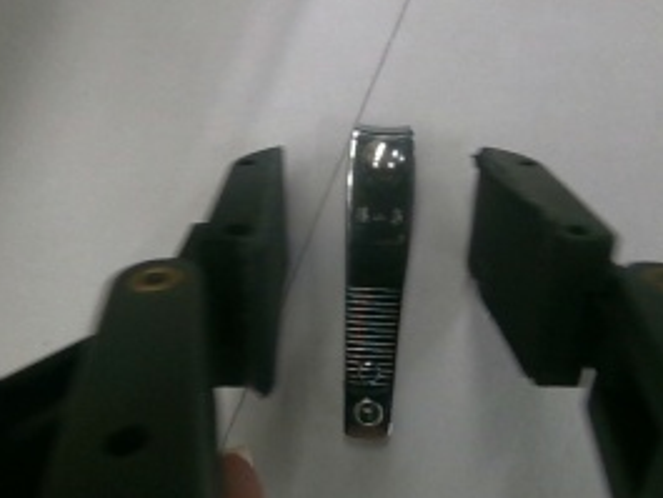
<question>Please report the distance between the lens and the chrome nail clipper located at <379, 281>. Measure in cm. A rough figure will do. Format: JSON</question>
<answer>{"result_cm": 10}</answer>
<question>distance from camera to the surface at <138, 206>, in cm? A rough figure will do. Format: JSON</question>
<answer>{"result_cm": 11}</answer>
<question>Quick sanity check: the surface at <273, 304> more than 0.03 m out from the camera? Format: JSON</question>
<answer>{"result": true}</answer>
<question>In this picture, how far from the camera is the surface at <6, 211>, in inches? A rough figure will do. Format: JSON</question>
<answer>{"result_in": 4}</answer>
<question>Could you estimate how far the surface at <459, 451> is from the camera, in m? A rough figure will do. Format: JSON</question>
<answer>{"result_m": 0.10}</answer>
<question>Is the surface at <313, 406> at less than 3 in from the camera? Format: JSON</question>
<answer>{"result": false}</answer>
